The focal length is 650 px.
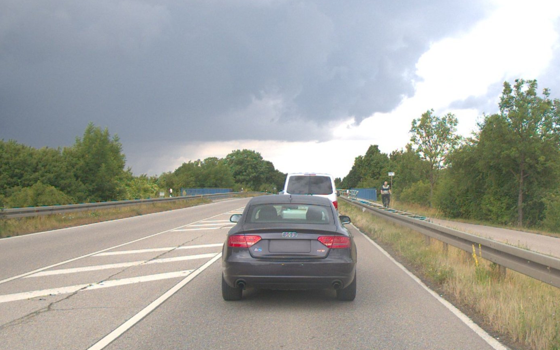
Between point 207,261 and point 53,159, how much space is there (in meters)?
28.1

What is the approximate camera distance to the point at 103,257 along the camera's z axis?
14.4m

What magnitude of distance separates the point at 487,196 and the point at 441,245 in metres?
17.6

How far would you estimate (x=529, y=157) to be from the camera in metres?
26.8

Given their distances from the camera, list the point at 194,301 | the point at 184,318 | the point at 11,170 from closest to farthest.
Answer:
the point at 184,318 → the point at 194,301 → the point at 11,170

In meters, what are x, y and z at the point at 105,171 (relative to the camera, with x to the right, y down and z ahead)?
(-10.75, -0.17, 41.17)

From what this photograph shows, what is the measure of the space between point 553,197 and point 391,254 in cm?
1365

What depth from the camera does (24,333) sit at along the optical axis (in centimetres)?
698

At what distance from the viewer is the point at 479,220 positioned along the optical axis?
2894 centimetres

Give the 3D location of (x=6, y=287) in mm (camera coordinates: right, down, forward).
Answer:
(-4117, 1624, 10149)

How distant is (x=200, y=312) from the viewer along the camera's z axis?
812 cm

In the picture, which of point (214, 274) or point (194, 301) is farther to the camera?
point (214, 274)

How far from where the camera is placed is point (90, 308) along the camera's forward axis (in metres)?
8.35

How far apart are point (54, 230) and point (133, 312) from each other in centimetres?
1618

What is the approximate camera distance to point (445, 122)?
41425 mm

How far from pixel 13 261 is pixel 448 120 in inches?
1269

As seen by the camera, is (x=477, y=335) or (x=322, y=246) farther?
(x=322, y=246)

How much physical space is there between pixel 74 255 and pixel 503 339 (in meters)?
10.7

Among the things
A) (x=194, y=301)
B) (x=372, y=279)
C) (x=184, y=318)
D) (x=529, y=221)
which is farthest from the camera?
(x=529, y=221)

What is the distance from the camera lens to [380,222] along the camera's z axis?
24407mm

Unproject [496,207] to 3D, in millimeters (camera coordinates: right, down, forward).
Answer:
(9856, 1410, 29135)

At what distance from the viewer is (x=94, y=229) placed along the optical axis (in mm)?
23951

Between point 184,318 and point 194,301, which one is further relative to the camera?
point 194,301
